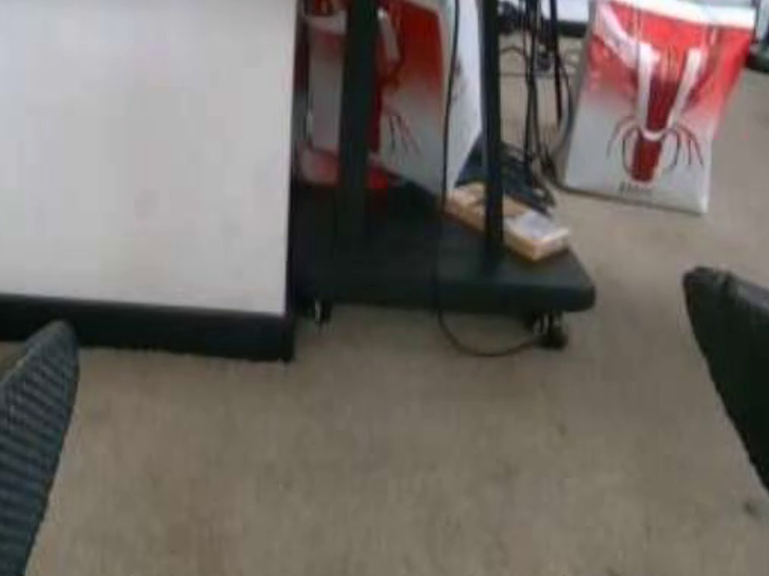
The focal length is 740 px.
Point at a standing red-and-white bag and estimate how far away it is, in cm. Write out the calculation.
Pixel: (661, 101)
Edge pixels: (573, 83), (722, 113)
Apparent span = √((722 − 573)² + (113 − 83)²) = 152 px
Actual span ≈ 27.4 cm
Distance = focal length × actual span ÷ apparent span = 740 × 27.4 ÷ 152 = 133.4 cm
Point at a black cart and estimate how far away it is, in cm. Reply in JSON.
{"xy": [435, 264], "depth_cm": 98.9}
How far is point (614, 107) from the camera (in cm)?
141.5
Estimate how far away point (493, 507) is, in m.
0.752
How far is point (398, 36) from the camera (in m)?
0.988
